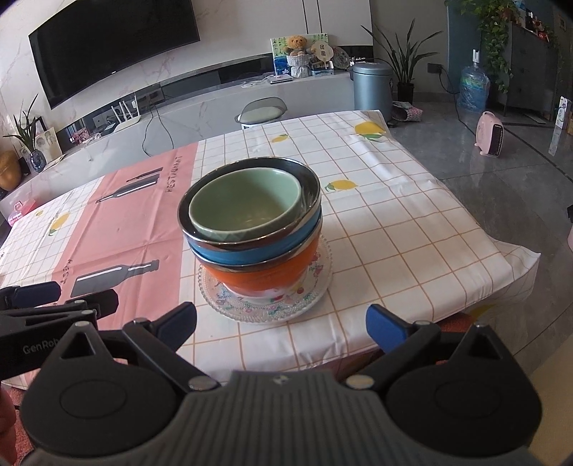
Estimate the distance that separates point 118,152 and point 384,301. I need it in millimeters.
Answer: 1775 mm
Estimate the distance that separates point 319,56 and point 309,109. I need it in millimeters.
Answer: 391 mm
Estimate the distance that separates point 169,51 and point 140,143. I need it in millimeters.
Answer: 633 mm
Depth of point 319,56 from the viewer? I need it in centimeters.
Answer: 139.8 cm
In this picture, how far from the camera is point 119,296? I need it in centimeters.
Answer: 30.1 cm
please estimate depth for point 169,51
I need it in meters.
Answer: 1.268 m
